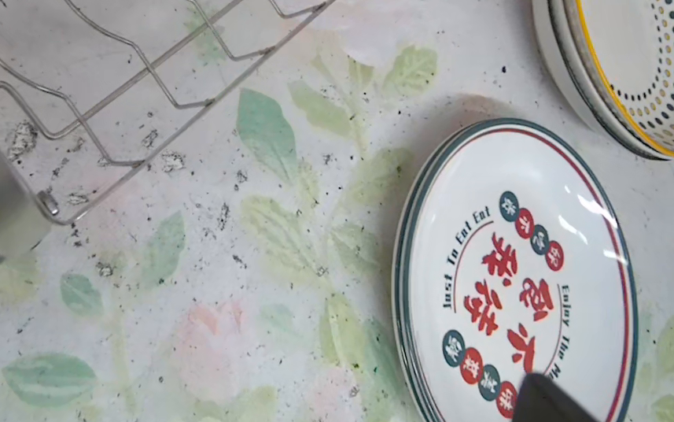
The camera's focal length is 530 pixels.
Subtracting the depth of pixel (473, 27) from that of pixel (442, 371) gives -55 millimeters.
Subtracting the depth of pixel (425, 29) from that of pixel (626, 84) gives 76 millimeters.
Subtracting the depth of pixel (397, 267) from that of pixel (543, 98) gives 122 millimeters.
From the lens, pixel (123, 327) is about 237 millimeters away.
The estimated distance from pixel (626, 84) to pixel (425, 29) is 177 millimeters.
